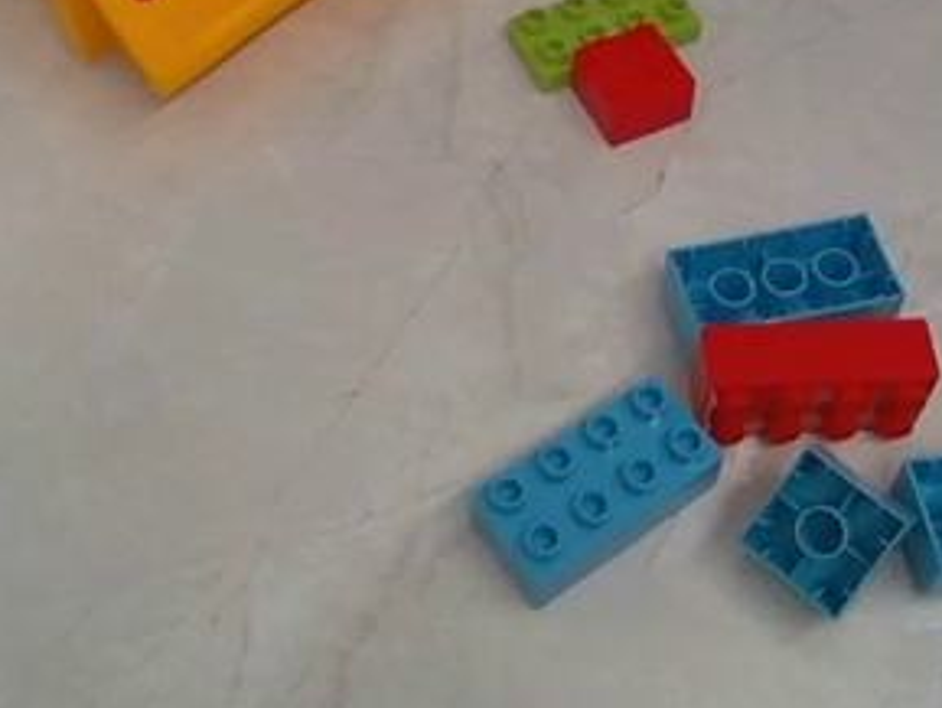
Scanning the picture left to right like English text, which would you reach first, the red lego near (858,373) or the lime green brick near (555,30)?
1: the red lego
2: the lime green brick

2

If the red lego near (858,373) and the lime green brick near (555,30) swapped places, on which side of the red lego near (858,373) would the lime green brick near (555,30) then be in the image, right or left?
1: left
2: right

2

Which side of the image centre has room free of the studs-up blue brick near (620,471), right or left?
1: right
2: left

2

